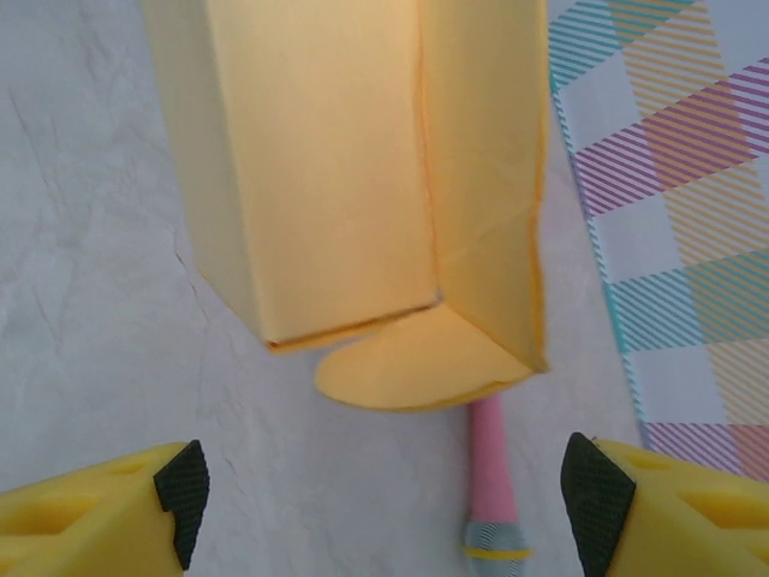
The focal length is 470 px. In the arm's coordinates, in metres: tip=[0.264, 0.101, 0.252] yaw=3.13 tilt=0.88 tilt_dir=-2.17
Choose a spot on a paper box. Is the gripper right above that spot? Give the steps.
Paper box: pixel (356, 138)
Where the gripper would land: (163, 427)
Gap right in the picture: about -0.016 m (measured in the arm's xy plane; from this camera angle, the point appears right of the landing spot)
Gap up in the picture: about 0.060 m
Picture right, in the arm's axes = (cos(yaw), sin(yaw)) = (cos(3.13), sin(3.13)) = (-1.000, 0.012)
Picture up, in the arm's axes = (-sin(yaw), cos(yaw)) = (-0.012, -1.000)
Move = gap right * picture right + gap up * picture up = -0.016 * (-1.000, 0.012) + 0.060 * (-0.012, -1.000) = (0.015, -0.060) m
Goal = tip + move = (0.264, 0.101) + (0.015, -0.060) = (0.279, 0.041) m
Length of the move = sqrt(0.015^2 + (-0.060)^2) = 0.062 m
Lined up (within 0.02 m)? 0.062 >= 0.02, so no
